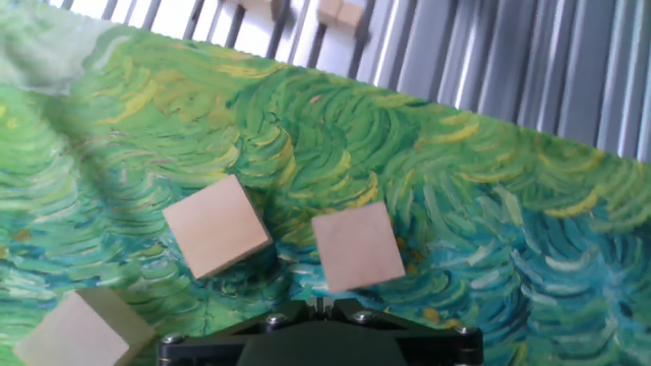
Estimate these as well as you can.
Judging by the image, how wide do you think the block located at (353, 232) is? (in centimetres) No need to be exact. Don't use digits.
six centimetres
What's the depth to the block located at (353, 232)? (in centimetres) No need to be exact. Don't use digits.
thirty-five centimetres
